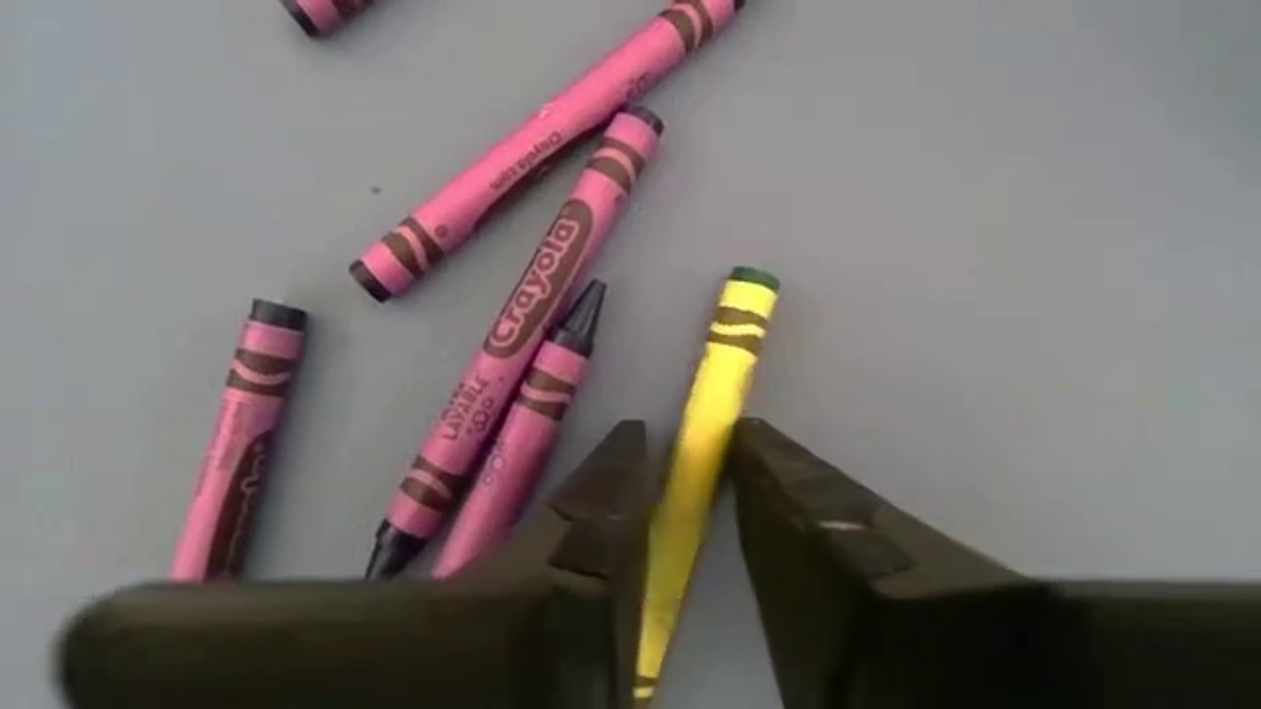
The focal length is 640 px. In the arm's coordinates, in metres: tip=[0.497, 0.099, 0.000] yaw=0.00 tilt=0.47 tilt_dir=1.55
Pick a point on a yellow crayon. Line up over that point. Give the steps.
Yellow crayon: at (714, 375)
Where the gripper would land: (691, 461)
Gap right in the image ~ 0.003 m
Gap up in the image ~ 0.014 m
Image right, in the arm's axes = (cos(yaw), sin(yaw)) = (cos(0.00), sin(0.00)) = (1.000, 0.000)
Image up, in the arm's axes = (-sin(yaw), cos(yaw)) = (0.000, 1.000)
Move = gap right * image right + gap up * image up = 0.003 * (1.000, 0.000) + 0.014 * (0.000, 1.000) = (0.003, 0.014) m
Goal = tip + move = (0.497, 0.099) + (0.003, 0.014) = (0.500, 0.113) m
Distance to move = sqrt(0.003**2 + 0.014**2) = 0.014 m
Already lined up (within 0.02 m)? 0.014 < 0.02, so yes
